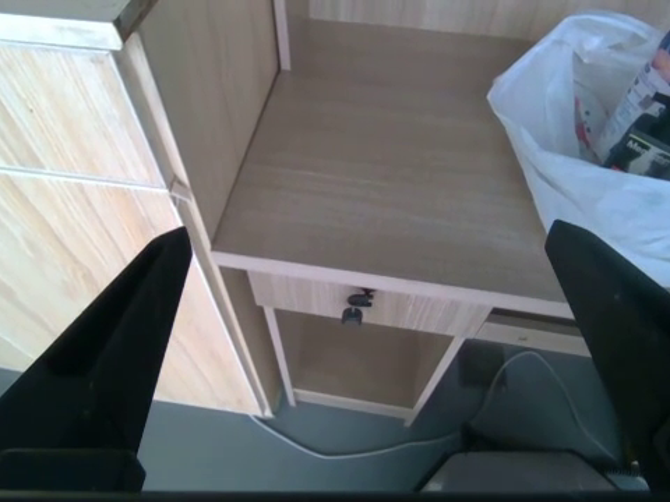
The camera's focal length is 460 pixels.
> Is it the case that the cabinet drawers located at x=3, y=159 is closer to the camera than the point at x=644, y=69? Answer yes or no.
yes
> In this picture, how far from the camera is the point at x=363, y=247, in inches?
19.6
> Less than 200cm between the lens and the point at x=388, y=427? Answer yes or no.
yes
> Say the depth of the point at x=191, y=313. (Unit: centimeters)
59.2
